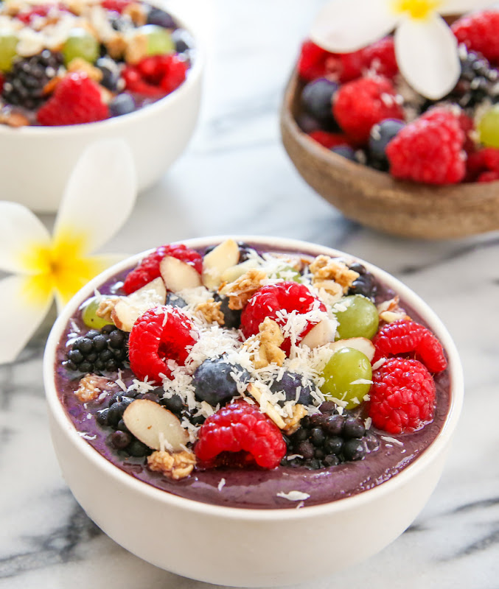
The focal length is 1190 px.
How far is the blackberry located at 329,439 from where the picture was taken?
32.3 centimetres
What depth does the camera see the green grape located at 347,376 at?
33.4 centimetres
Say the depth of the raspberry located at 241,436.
31.3 centimetres
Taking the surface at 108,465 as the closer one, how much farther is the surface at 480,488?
6.9 centimetres
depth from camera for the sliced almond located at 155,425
32.4 centimetres
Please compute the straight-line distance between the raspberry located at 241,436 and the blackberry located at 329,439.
2.6 centimetres
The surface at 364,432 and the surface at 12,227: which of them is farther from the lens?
the surface at 12,227
